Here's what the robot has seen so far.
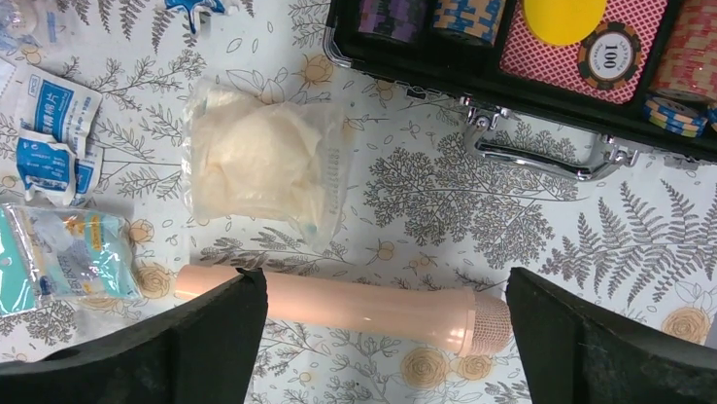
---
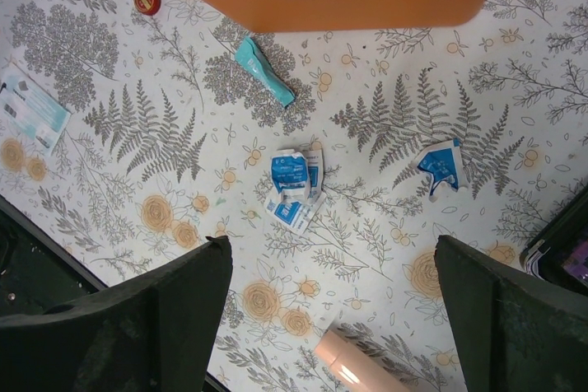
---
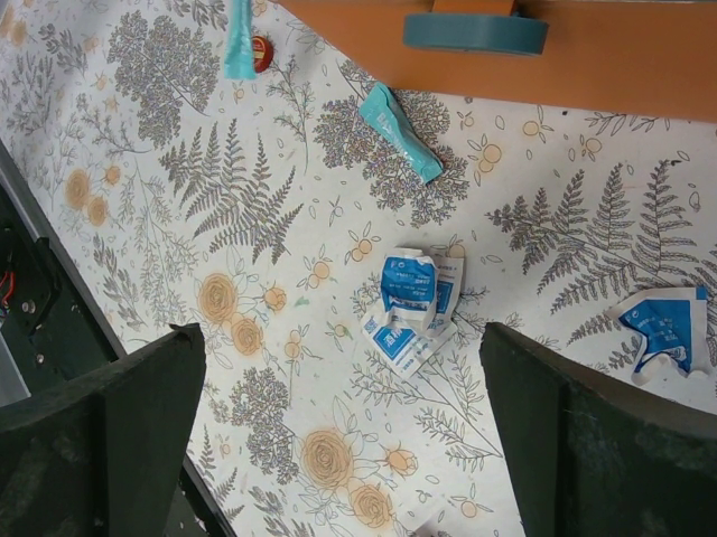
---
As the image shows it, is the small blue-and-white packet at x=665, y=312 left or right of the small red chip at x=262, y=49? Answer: Right.
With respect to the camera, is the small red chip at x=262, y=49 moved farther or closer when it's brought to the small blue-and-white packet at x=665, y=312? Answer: Closer.
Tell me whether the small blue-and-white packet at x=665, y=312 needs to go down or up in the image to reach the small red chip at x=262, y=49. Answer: Up.
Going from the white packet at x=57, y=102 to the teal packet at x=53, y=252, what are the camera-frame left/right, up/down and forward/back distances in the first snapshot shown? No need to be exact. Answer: Left: 0.02 m, down: 0.10 m, forward: 0.02 m.
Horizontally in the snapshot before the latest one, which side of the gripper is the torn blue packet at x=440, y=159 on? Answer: Right.
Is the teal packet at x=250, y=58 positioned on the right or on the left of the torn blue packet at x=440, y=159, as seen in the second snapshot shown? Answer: Left.
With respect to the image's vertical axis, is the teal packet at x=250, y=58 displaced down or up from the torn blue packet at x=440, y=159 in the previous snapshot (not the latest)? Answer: Up.
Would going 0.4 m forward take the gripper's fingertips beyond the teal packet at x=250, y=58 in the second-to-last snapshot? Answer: Yes.
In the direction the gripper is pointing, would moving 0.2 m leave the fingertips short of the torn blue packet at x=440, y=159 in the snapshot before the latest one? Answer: No.
